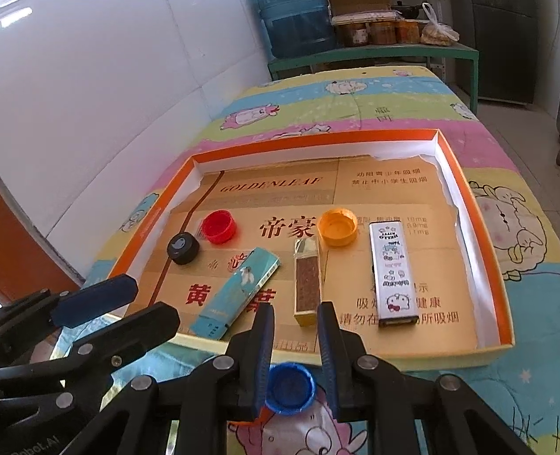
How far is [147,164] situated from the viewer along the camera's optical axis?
0.40 metres

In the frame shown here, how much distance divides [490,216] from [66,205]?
45.4cm

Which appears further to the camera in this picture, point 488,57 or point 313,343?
point 488,57

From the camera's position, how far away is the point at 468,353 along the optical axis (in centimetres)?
9.6

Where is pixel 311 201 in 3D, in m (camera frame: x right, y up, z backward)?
(0.028, 0.024, -0.245)

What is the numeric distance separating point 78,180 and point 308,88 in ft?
1.59

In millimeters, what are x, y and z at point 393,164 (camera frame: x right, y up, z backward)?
(117, 67, -259)

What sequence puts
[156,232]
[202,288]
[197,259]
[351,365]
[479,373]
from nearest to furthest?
[351,365] → [479,373] → [202,288] → [197,259] → [156,232]

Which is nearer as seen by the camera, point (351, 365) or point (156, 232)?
point (351, 365)

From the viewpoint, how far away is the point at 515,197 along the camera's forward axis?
18.5 centimetres

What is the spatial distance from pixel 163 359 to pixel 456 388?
19.1 cm

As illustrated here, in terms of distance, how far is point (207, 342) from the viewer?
0.14 m

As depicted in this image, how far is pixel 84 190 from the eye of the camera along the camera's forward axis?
0.29m

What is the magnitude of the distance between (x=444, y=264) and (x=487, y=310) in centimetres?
5.0

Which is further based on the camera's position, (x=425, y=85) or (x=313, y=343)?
(x=425, y=85)

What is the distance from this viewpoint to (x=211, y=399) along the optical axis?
0.06m

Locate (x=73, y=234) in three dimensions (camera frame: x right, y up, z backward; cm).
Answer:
(-26.1, -0.5, -26.9)

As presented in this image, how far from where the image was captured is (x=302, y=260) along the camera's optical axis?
0.18 metres

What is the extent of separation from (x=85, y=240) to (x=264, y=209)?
243 millimetres

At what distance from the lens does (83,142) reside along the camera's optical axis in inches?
10.94

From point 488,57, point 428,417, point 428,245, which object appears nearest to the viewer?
point 428,417

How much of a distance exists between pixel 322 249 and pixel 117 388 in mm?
206

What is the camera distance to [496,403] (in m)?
0.09
